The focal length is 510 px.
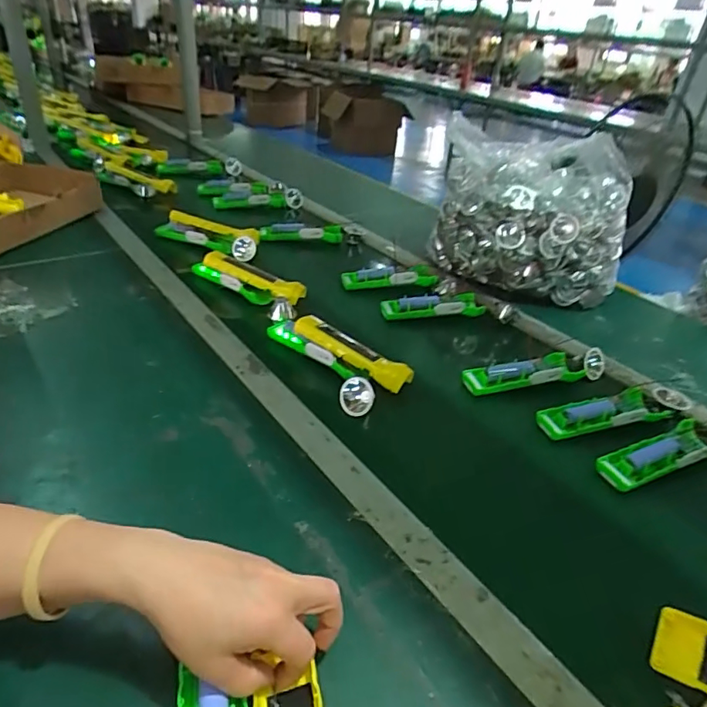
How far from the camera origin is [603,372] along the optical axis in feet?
2.34

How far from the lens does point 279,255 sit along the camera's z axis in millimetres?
1030

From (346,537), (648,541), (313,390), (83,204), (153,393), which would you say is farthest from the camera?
(83,204)

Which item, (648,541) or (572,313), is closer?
(648,541)

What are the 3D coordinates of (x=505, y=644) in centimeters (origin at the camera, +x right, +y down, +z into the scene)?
(11.3, 21.7, 37.9)

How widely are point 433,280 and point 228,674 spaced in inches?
27.48

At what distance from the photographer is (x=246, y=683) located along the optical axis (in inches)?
12.28

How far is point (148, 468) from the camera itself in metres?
0.51

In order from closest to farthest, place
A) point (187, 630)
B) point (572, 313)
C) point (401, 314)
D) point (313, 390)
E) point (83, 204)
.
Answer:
point (187, 630) → point (313, 390) → point (401, 314) → point (572, 313) → point (83, 204)

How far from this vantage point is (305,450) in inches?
20.89

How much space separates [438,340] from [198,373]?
0.42 m

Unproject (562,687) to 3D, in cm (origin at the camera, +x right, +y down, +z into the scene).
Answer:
(14.7, 23.5, 35.8)

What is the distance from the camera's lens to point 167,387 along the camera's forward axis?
59.9 cm

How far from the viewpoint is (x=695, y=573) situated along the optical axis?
1.561 feet

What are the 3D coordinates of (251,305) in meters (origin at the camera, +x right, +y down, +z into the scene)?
(-0.165, -0.078, 0.817)

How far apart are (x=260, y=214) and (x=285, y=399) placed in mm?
717

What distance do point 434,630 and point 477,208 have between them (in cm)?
65.5

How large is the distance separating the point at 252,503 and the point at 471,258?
588 mm

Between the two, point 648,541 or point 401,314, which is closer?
point 648,541

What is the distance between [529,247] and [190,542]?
27.30 inches

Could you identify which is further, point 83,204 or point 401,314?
point 83,204

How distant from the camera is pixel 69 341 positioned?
0.67 metres

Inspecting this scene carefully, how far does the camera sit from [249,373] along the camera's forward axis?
0.64 m
